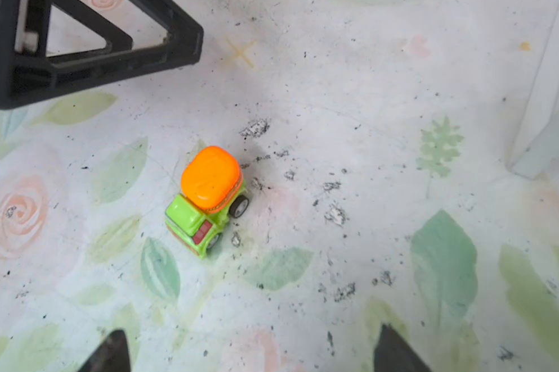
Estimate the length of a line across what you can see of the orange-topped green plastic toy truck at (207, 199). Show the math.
True span ≈ 3.4 cm
Edge pixels: (182, 177), (229, 218)
Span in the image = √((229 - 182)² + (218 - 177)²) = 62 px
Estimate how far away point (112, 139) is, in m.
0.255
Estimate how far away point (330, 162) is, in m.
0.218
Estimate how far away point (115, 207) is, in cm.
23.2
